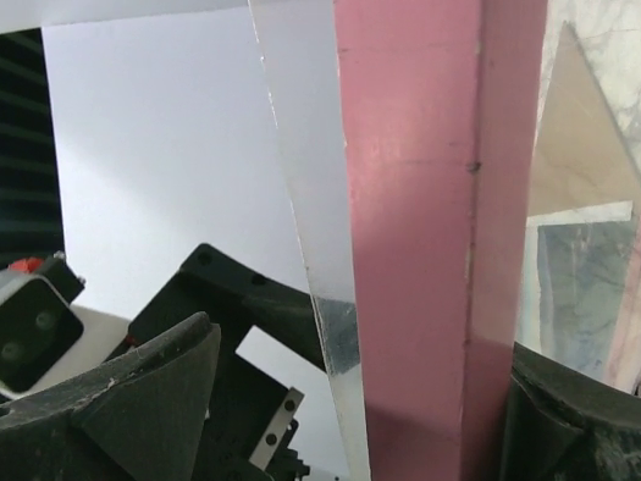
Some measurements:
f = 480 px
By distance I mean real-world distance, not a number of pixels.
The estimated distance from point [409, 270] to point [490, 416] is 34mm.
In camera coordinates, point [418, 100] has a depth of 70mm.
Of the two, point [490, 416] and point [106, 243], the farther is point [106, 243].
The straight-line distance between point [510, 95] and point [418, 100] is 13mm.
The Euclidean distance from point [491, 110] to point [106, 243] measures 1041mm.
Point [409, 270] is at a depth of 80mm.
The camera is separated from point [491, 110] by 67mm.
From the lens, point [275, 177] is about 937mm away.
